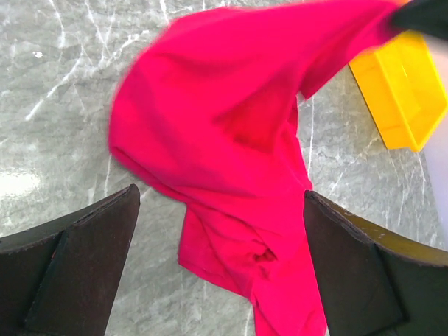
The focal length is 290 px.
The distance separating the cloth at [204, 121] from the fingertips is 139 millimeters.
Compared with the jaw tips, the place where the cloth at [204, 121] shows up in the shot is higher.
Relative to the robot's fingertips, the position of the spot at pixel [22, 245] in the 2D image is lower.
